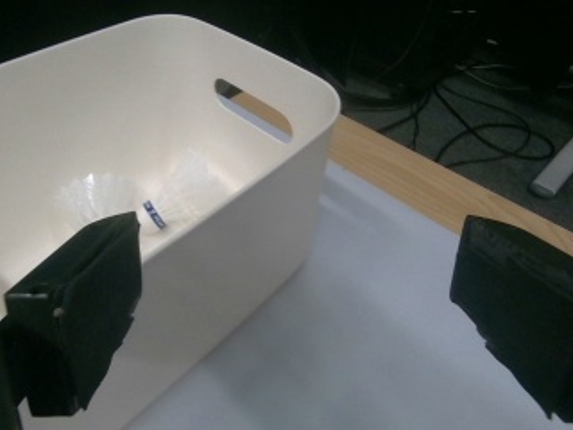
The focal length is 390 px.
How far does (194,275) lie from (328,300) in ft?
0.491

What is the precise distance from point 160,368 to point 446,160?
1.367 m

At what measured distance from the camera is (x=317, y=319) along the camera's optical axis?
0.948ft

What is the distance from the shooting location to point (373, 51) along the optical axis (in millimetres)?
1481

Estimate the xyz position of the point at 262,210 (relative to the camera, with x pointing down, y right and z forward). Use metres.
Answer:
(-0.002, -0.012, 0.191)

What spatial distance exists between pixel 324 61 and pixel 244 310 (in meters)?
1.392

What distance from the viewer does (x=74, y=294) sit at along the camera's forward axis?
0.060 metres

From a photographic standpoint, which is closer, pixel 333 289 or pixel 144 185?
pixel 333 289

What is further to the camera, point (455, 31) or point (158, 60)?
point (455, 31)

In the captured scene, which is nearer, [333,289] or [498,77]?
[333,289]

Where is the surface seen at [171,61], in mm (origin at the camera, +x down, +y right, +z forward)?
(-120, -91, 299)

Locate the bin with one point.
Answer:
(273, 117)

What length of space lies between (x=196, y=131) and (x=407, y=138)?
49.93 inches

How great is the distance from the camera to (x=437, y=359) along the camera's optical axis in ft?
0.905

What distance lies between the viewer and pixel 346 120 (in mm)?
486

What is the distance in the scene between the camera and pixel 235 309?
24.7 centimetres

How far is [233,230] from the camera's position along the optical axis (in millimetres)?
179

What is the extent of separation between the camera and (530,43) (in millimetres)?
1541
